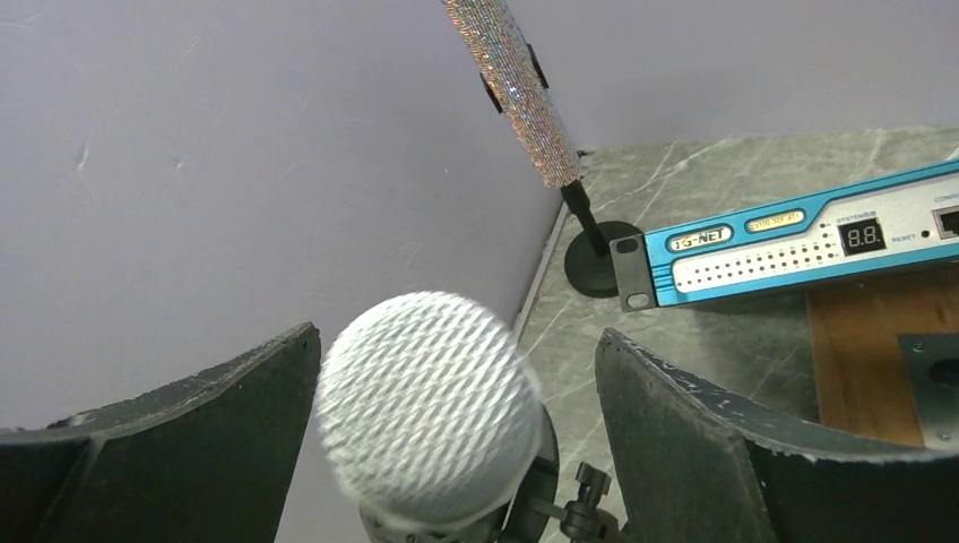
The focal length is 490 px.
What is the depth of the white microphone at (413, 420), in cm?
9.4
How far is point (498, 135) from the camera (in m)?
0.619
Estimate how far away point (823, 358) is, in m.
0.439
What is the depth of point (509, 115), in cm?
39.3
